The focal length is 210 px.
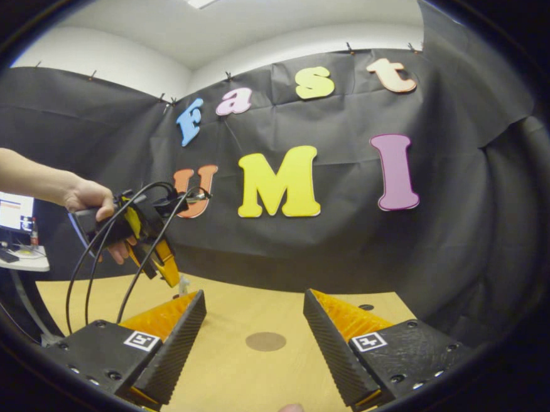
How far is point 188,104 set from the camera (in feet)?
4.090

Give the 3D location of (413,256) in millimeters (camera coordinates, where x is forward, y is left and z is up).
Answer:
(533, -465, -188)

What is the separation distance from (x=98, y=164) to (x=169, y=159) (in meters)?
0.560

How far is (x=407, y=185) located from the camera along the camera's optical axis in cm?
54.8

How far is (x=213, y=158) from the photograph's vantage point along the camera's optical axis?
3.234ft

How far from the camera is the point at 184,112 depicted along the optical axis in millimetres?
1240

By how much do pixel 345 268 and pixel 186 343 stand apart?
635mm

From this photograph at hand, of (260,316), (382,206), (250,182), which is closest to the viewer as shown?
(260,316)

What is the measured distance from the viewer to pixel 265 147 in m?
0.858

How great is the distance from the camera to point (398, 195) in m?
0.560

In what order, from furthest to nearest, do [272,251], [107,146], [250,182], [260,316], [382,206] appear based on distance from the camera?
[107,146] > [250,182] > [272,251] > [382,206] > [260,316]

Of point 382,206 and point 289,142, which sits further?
point 289,142

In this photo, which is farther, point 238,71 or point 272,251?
point 238,71

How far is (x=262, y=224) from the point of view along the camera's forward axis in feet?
2.509

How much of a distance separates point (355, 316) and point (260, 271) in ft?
2.247

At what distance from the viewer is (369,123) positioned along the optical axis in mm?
652

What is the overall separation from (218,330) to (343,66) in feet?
4.256

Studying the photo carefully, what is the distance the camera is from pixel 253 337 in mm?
380

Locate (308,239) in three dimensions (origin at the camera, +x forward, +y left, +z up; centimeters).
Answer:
(67.8, -11.7, -13.0)

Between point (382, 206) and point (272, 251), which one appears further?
point (272, 251)

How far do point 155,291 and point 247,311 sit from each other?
1.207 ft

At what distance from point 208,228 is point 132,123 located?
3.951 ft

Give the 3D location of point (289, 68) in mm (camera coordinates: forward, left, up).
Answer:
(877, -101, 879)
